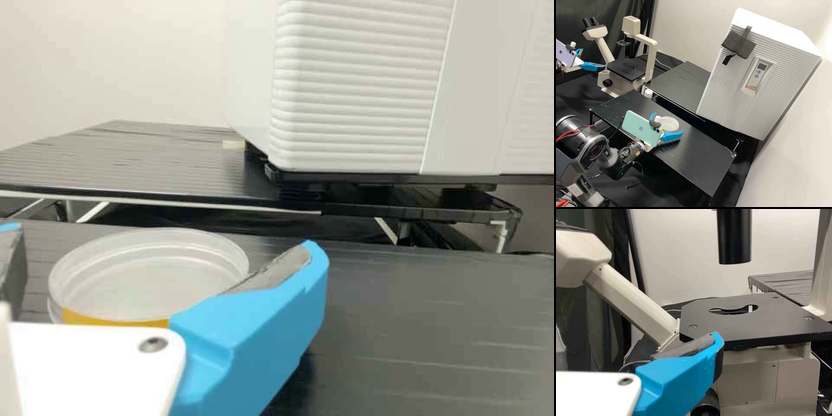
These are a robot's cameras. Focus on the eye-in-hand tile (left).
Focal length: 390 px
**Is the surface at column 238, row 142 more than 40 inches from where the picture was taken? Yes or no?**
No.

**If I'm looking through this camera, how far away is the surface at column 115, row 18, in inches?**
About 33.2 inches.

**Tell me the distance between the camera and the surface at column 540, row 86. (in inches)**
About 12.4 inches.

